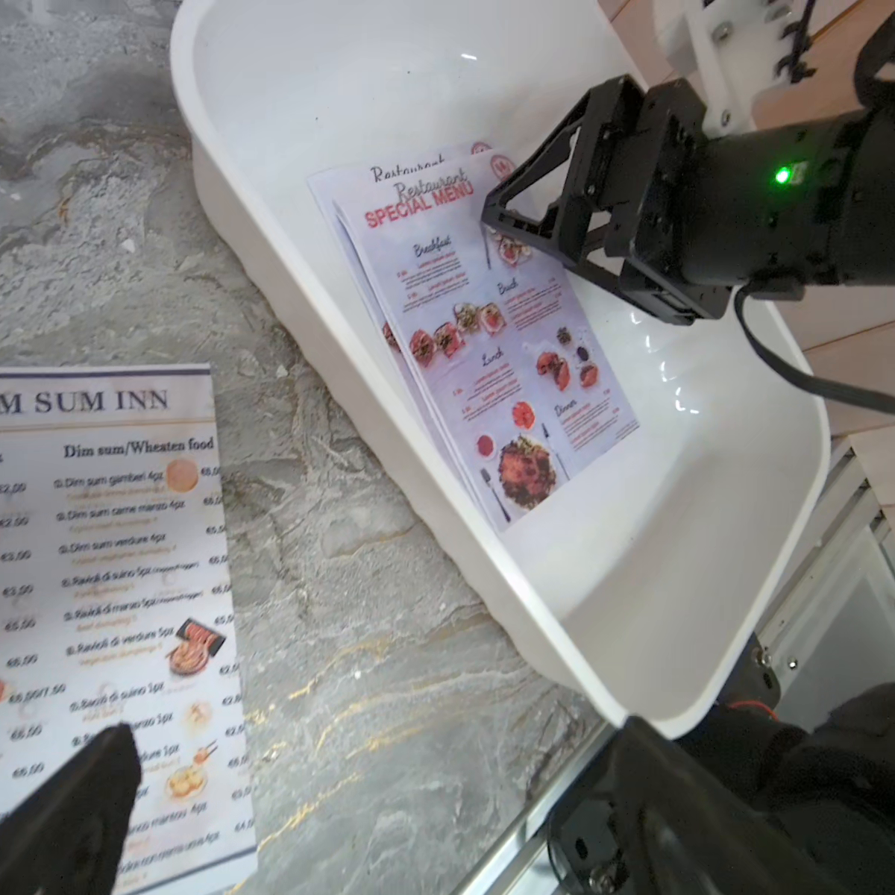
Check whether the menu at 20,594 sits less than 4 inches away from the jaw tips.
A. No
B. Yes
A.
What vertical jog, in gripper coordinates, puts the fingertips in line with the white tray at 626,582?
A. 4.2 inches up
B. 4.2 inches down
B.
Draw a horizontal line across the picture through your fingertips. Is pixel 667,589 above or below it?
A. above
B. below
A.
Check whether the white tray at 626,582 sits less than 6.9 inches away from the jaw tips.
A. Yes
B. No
B.
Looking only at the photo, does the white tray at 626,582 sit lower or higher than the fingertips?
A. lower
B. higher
B.
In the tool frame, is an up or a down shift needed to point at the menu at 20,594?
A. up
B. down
B.
